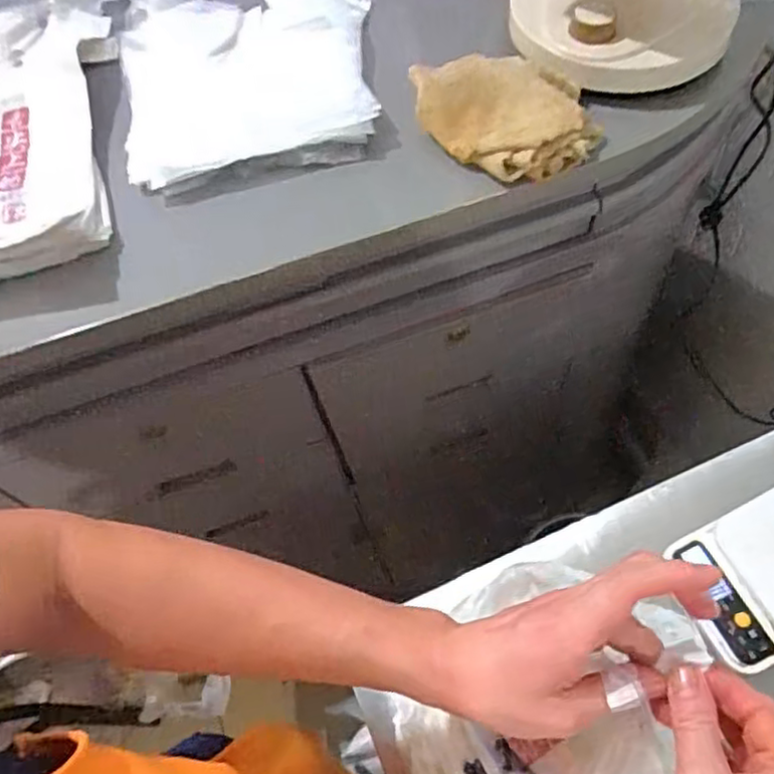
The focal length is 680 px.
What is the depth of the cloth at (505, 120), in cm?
56.7
